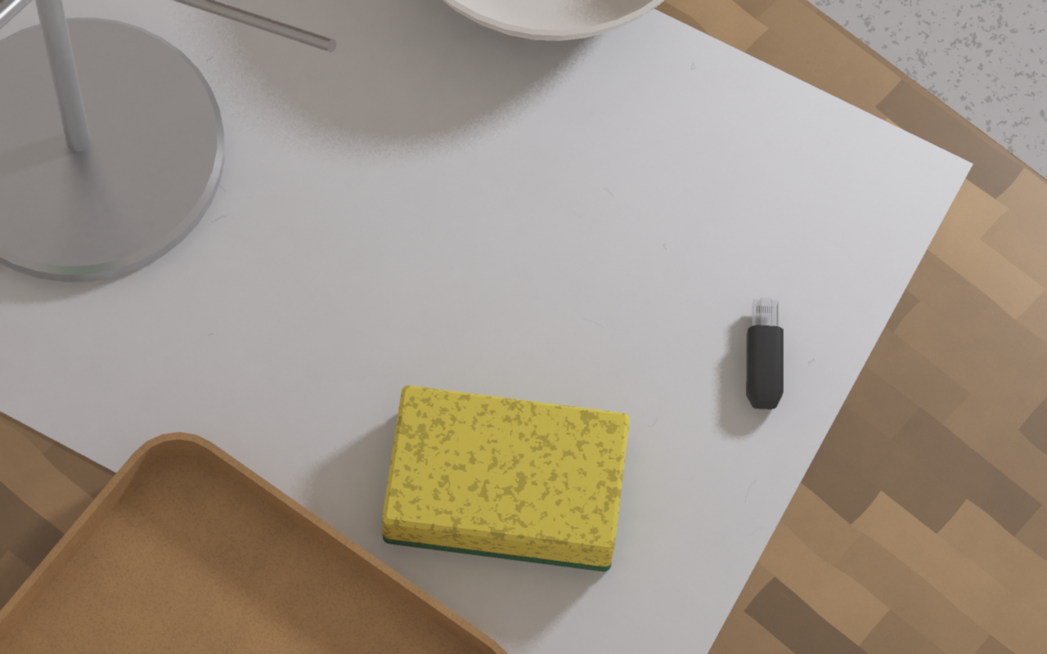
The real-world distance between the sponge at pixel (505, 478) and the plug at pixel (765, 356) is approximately 0.14 meters.
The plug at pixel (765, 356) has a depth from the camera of 1.42 meters.
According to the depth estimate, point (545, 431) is 1.38 meters from the camera.
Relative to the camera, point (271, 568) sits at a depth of 1.38 meters.
